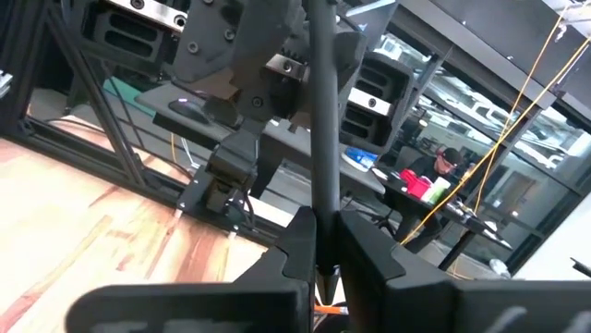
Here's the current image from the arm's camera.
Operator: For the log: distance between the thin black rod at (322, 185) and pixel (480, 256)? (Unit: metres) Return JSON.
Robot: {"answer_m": 4.87}
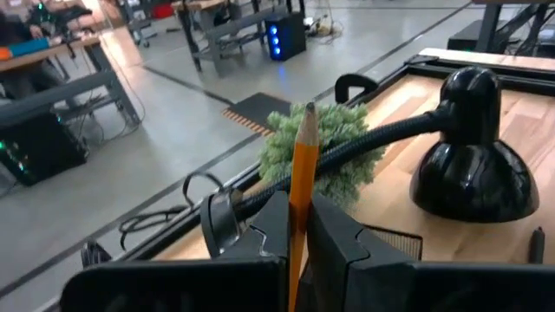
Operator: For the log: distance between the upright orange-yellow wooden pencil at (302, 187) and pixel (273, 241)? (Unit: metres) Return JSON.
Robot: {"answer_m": 0.03}
